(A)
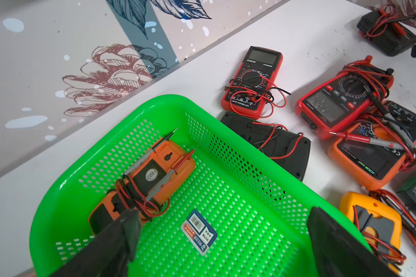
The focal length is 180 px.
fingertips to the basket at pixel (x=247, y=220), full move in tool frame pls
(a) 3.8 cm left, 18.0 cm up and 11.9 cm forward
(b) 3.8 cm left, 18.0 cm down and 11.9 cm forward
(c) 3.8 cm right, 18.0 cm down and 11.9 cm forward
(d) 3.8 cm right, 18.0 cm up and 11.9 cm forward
(c) 3.8 cm right, 18.0 cm down and 11.9 cm forward
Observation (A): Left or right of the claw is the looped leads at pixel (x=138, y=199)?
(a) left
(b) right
(a) left
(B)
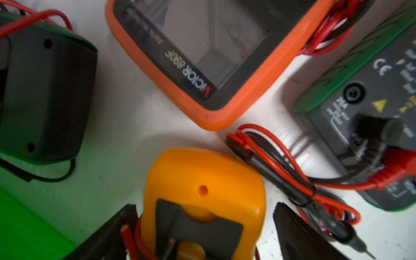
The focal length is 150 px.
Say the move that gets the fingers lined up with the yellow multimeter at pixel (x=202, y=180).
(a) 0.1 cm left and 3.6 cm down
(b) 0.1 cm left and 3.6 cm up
(b) 0.1 cm left and 3.6 cm up
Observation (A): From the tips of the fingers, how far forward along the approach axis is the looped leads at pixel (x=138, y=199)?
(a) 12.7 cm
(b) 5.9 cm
(a) 12.7 cm
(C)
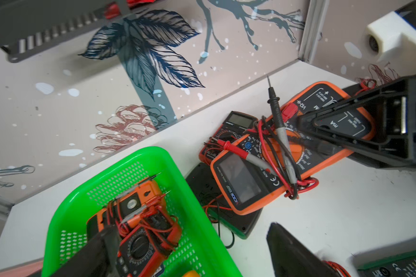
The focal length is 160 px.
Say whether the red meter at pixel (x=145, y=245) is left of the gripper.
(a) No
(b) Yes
(b) Yes
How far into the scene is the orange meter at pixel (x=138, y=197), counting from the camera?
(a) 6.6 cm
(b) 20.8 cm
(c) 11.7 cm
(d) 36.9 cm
(d) 36.9 cm
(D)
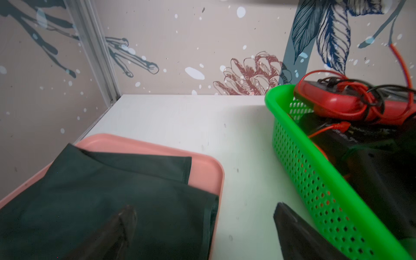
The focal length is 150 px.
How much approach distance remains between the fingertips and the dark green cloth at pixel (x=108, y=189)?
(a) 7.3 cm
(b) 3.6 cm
(a) 7.3 cm
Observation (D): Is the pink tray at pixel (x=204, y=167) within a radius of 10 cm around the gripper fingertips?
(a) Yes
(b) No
(b) No
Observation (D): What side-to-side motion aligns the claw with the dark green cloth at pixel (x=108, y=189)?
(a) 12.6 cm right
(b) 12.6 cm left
(b) 12.6 cm left
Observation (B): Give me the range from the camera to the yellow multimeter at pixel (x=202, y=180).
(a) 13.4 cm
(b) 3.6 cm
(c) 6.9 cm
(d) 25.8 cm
(c) 6.9 cm
